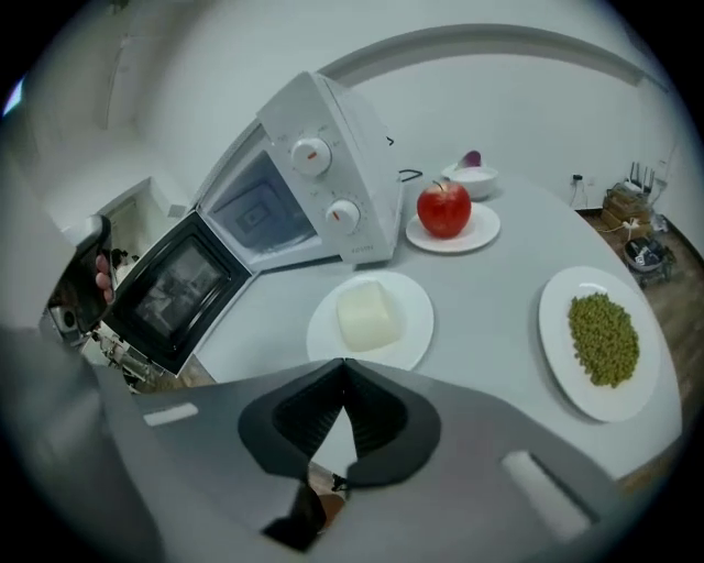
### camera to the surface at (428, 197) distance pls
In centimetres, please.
Approximately 20.7 centimetres.

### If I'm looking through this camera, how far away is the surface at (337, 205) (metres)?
0.184 metres, roughly.

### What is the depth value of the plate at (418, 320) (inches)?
Estimated at 6.7 inches.

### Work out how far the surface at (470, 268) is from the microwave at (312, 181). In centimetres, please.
22.0 centimetres or so.

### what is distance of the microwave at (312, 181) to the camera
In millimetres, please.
178 millimetres from the camera.

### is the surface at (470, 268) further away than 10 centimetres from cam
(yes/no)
yes

